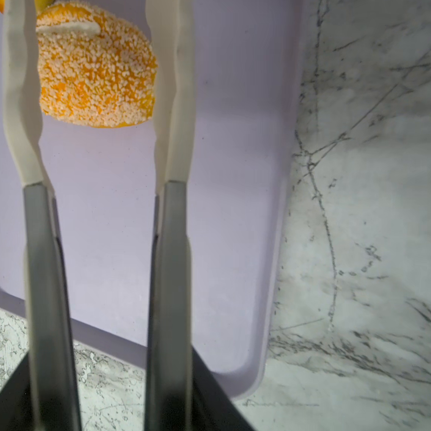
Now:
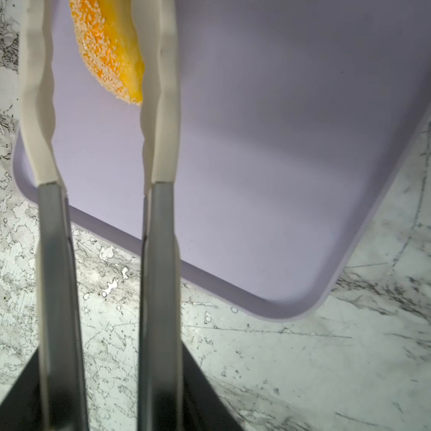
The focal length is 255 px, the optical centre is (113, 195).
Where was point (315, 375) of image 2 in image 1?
out of view
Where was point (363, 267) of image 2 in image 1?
[300, 326]
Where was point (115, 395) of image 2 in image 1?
out of view
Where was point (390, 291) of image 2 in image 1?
[339, 349]
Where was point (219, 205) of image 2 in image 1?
[145, 285]
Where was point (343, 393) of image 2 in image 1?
out of view
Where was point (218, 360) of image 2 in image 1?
out of view
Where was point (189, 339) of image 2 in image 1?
hidden
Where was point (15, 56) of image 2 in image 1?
out of view
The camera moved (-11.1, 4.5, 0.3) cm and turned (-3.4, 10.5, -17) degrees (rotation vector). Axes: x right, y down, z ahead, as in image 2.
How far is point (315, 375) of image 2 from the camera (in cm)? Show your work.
Match in image 1: out of view, so can't triangulate
Depth ~ 18.9 cm
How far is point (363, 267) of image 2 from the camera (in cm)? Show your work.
Match in image 1: (300, 326)
Lens distortion: small, but non-square pixels can throw off triangulation
Depth ~ 17.2 cm
